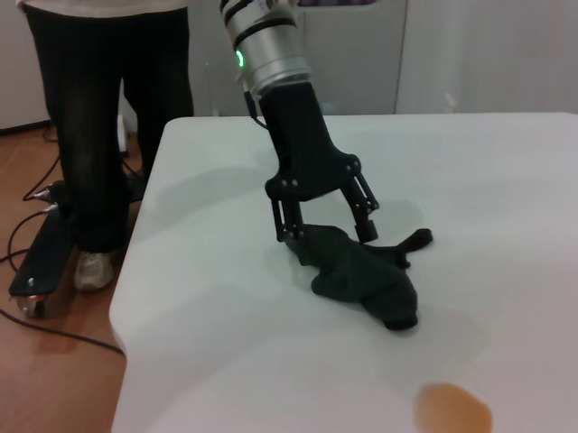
The spot at pixel column 518, row 20 — depth?
Answer: 1183mm
The spot at pixel column 17, row 255 — depth?
Answer: 1548mm
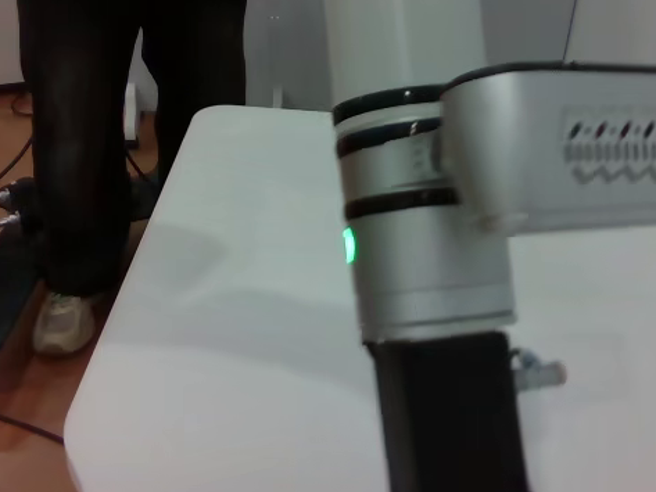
The spot at pixel column 96, row 304 — depth?
Answer: 1466mm
The spot at pixel column 297, row 69 — depth?
Answer: 1823mm
